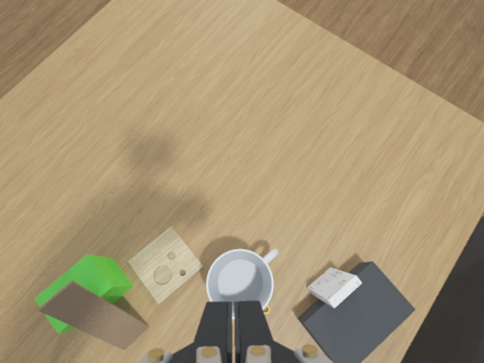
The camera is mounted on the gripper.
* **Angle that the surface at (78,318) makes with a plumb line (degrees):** 35
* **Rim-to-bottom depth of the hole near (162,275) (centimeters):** 0.7
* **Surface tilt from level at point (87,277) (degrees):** 0
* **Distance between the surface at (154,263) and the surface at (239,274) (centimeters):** 13.6
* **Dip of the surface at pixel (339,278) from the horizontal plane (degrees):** 79
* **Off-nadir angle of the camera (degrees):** 17
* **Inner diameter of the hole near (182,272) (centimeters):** 1.0
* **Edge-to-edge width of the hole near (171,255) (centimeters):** 1.3
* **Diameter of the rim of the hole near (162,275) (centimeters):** 2.9
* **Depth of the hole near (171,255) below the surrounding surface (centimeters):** 0.6
